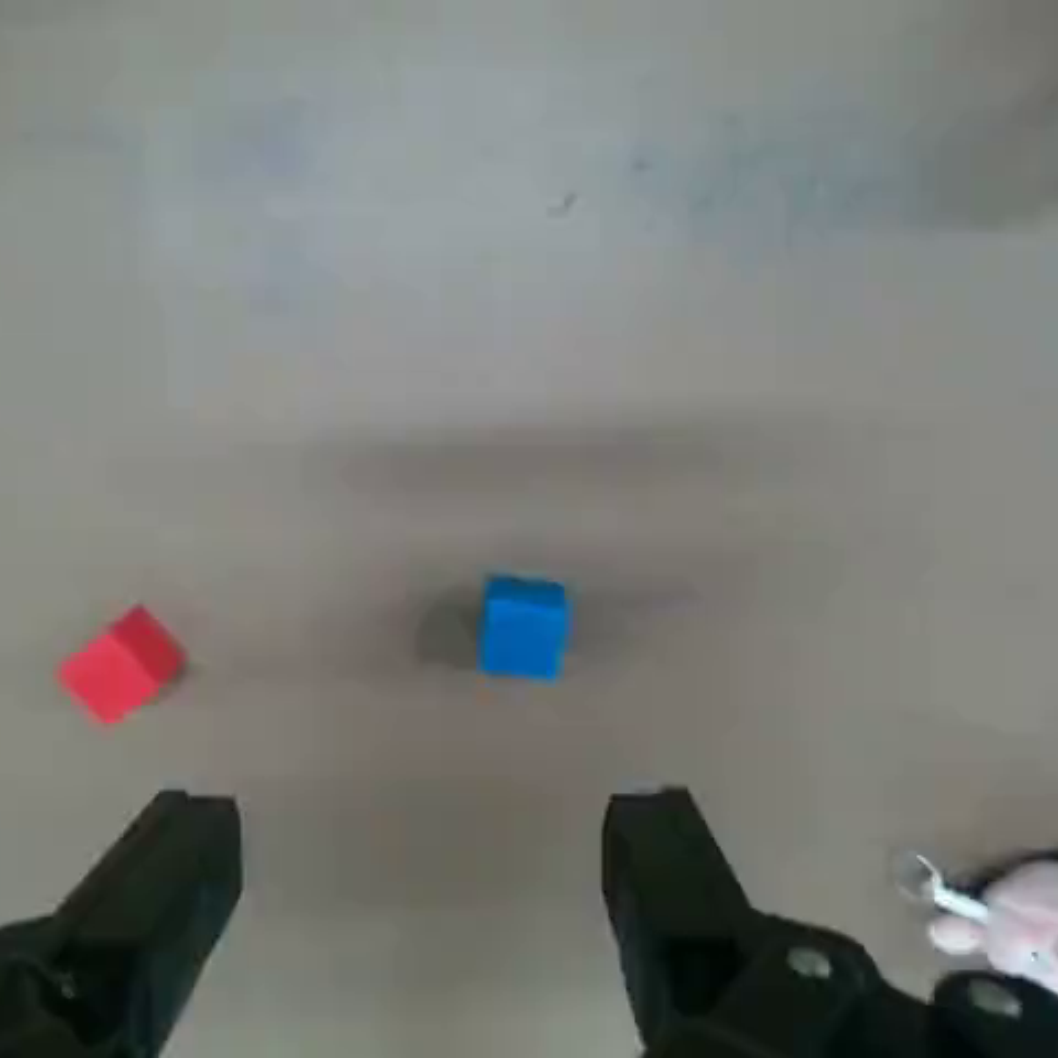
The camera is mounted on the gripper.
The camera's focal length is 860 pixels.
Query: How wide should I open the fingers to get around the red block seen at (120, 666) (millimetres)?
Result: It measures about 51 mm.
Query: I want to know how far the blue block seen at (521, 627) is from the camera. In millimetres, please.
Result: I'd estimate 374 mm.
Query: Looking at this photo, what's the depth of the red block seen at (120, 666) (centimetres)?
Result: 37.5 cm or so.
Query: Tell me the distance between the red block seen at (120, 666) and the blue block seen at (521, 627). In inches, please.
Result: 7.0 in
